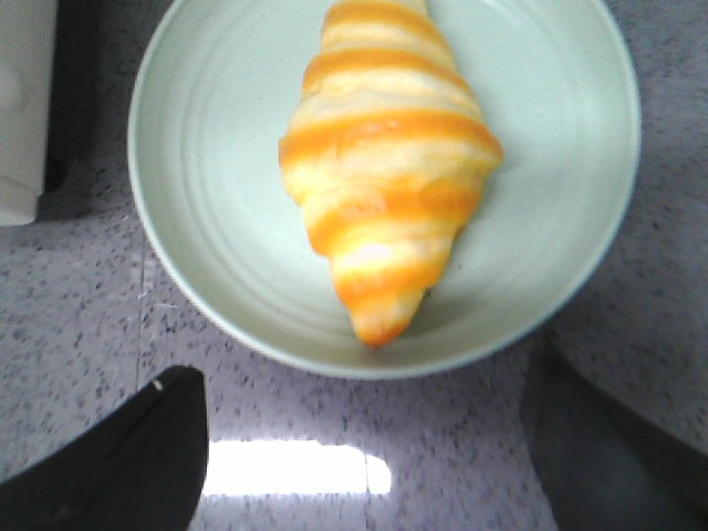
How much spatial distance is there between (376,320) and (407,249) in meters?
0.029

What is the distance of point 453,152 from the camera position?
185 mm

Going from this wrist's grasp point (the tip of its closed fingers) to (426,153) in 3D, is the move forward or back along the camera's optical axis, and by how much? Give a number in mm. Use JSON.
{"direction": "forward", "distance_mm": 66}

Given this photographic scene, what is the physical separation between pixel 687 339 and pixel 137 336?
0.223 m

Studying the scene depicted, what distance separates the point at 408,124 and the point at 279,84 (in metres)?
0.086

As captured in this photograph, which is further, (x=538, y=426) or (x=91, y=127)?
(x=91, y=127)

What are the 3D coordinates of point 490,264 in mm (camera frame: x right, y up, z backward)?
(56, -5, -217)

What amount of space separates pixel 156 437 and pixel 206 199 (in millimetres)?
154

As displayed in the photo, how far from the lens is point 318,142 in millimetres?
193

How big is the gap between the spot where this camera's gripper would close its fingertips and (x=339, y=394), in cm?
10.9

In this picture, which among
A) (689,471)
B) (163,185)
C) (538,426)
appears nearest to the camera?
(689,471)

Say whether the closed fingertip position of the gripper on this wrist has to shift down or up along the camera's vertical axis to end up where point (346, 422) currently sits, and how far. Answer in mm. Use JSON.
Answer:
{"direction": "down", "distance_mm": 36}

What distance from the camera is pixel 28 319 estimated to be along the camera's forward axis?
9.54 inches

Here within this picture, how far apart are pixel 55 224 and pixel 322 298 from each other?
5.05 inches

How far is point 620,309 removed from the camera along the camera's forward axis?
8.52 inches

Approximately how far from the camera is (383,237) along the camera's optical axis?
189mm

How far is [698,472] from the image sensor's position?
0.071 meters

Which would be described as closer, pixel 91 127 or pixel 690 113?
pixel 690 113

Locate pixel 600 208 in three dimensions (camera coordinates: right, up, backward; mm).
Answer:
(91, 16, -200)

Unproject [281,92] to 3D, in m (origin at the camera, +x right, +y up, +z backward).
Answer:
(-0.031, 0.071, -0.243)

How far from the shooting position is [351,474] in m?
0.216

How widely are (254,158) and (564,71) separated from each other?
0.134 meters

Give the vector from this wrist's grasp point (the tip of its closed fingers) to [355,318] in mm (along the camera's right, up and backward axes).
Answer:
(-1, 8, -85)

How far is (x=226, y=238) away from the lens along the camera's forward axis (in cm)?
23.0

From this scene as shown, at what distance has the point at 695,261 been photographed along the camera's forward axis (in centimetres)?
21.7

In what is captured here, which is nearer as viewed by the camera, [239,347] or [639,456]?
[639,456]

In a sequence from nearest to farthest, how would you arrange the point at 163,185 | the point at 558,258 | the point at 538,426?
the point at 538,426
the point at 558,258
the point at 163,185
